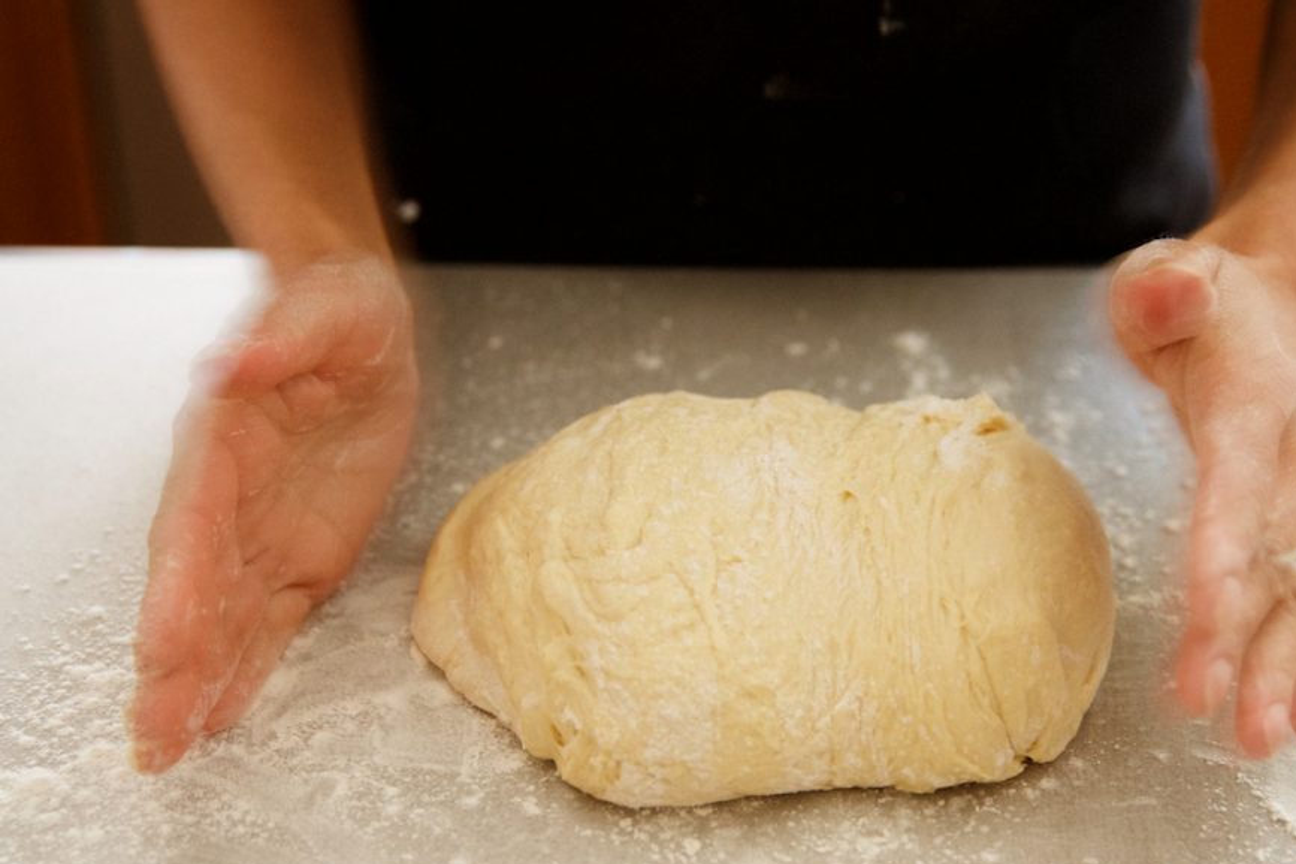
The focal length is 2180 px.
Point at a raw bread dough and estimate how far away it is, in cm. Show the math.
Location: (778, 595)
Edges: (419, 601), (1106, 595)
Apparent size = sqrt((1106 - 419)^2 + (601 - 595)^2) = 687 px
Real size: about 22.5 cm
Distance from the camera = focal length * real size / apparent size = 2180 * 22.5 / 687 = 71.4 cm
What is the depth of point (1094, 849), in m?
0.69
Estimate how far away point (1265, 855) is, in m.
0.69
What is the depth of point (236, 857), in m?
0.69
